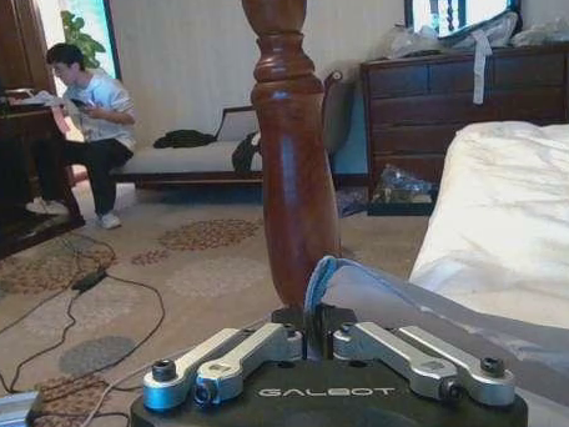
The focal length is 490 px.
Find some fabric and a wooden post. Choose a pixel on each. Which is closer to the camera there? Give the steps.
Fabric: pixel (104, 93), depth ≈ 326.7 cm
Wooden post: pixel (301, 220), depth ≈ 61.0 cm
Compare the depths: 61.0 < 326.7
Closer to the camera: wooden post
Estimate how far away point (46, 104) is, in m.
3.031
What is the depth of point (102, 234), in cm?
305.8
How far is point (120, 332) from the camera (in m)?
1.789
